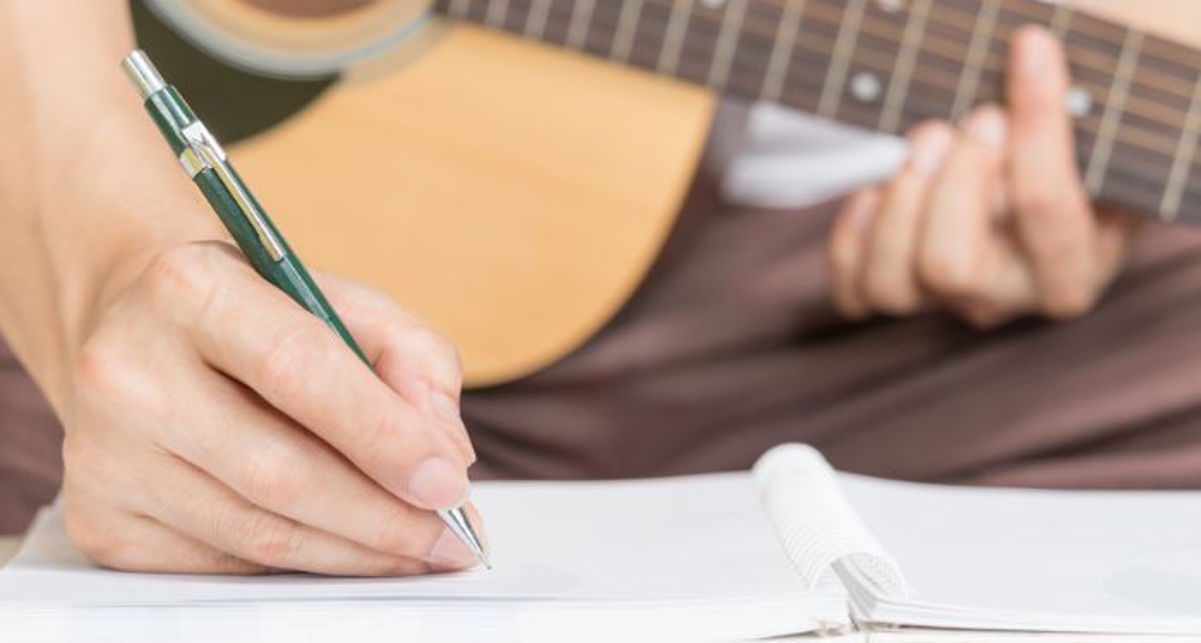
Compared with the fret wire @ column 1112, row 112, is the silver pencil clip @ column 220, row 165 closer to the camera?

yep

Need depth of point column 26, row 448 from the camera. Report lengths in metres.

0.776 metres

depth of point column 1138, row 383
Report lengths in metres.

0.720 metres

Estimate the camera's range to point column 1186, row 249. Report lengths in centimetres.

78.1 centimetres

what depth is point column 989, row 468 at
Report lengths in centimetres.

73.1 centimetres

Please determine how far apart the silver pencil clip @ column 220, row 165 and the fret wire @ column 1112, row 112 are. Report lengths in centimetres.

39.5 centimetres

